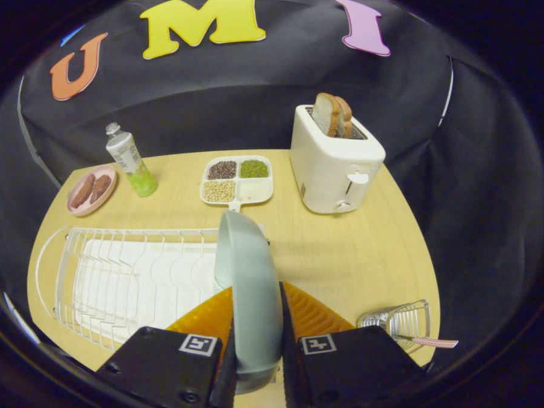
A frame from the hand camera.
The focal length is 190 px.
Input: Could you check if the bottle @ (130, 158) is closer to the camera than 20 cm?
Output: No
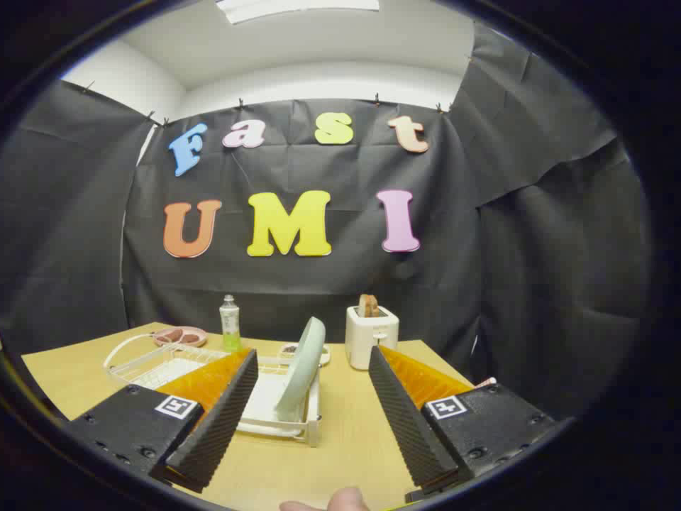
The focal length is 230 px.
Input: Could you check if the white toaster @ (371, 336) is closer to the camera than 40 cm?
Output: No
